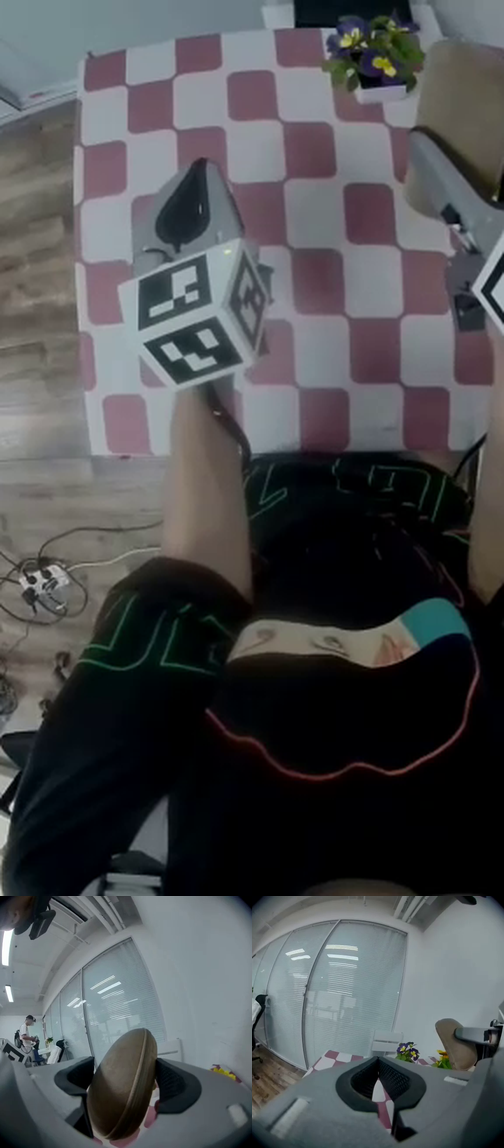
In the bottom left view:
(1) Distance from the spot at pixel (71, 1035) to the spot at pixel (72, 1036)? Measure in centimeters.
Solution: 4.1 centimeters
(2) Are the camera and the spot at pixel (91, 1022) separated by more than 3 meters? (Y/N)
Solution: N
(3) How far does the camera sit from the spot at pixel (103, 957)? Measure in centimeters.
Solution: 97.3 centimeters
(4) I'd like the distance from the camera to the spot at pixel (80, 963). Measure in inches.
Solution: 47.1 inches
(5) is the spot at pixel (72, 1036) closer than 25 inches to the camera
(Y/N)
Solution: N
